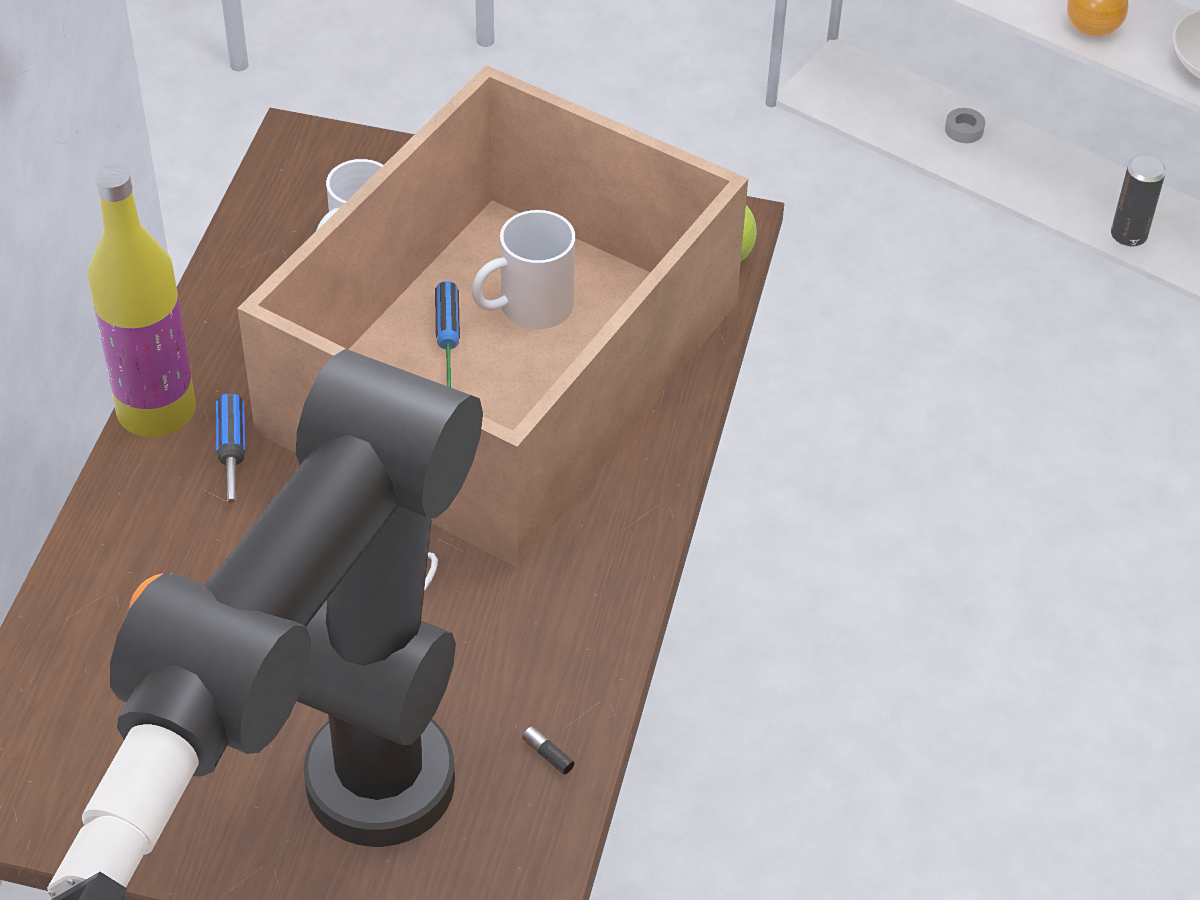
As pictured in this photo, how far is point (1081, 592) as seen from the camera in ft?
9.584

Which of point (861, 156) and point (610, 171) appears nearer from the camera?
point (610, 171)

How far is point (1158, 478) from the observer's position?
304.6 cm

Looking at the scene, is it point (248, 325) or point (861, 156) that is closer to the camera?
point (248, 325)

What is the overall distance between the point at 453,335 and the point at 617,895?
0.735 metres

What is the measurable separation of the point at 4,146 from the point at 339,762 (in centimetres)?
74.2

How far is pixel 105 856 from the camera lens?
1.477 metres

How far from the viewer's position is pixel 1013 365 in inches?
124.88

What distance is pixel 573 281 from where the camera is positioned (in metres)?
2.288

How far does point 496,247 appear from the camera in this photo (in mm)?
2372

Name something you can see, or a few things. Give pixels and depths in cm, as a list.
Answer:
- battery (548, 750): 196.6 cm
- bottle (138, 316): 207.7 cm

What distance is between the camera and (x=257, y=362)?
2.121 m

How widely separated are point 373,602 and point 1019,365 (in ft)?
5.356

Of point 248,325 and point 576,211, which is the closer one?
point 248,325

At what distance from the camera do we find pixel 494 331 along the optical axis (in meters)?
2.295

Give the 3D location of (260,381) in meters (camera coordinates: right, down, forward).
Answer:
(-0.314, -0.063, 2.140)

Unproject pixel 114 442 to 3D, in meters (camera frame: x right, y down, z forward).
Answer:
(-0.460, -0.007, 2.196)

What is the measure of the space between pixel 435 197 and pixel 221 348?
25.9 centimetres
